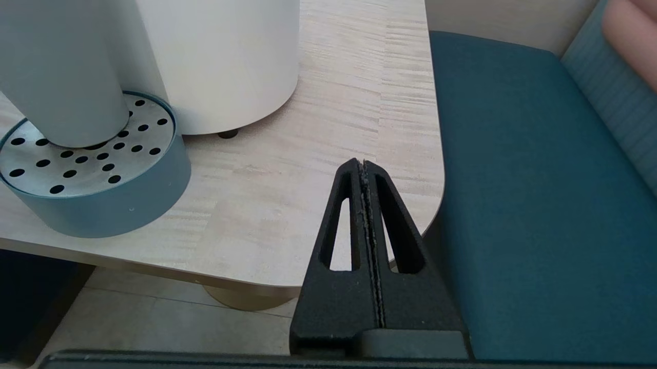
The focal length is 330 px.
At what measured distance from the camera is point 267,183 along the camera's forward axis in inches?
11.28

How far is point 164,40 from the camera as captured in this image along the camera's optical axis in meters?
0.229

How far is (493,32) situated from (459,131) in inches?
22.58

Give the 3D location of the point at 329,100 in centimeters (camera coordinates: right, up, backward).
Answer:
(-0.1, 9.6, -36.9)

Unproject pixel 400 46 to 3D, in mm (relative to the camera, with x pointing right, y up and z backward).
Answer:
(98, 194, -460)

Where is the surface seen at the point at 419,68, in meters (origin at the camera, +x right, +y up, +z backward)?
(0.114, 0.150, -0.422)

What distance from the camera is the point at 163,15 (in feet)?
0.710

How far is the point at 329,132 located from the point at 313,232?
0.117m

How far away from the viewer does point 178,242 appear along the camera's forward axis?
246mm

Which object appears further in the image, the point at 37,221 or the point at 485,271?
the point at 485,271

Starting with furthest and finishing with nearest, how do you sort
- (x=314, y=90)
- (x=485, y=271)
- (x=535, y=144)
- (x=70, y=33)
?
(x=535, y=144), (x=485, y=271), (x=314, y=90), (x=70, y=33)

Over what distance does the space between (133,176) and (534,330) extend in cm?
52.2

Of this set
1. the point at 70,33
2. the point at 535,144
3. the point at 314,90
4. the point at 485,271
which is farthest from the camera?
the point at 535,144

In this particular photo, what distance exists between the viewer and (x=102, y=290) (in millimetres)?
986

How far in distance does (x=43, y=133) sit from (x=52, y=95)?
4.2cm

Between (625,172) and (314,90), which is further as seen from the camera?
(625,172)

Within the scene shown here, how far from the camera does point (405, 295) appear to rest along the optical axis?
73 mm

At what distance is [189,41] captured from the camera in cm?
23.5

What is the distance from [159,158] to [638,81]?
0.988m

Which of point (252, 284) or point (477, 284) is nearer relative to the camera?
point (252, 284)

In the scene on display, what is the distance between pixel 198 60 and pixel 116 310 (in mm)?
987

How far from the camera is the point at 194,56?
244 mm

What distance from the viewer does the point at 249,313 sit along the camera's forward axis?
968mm
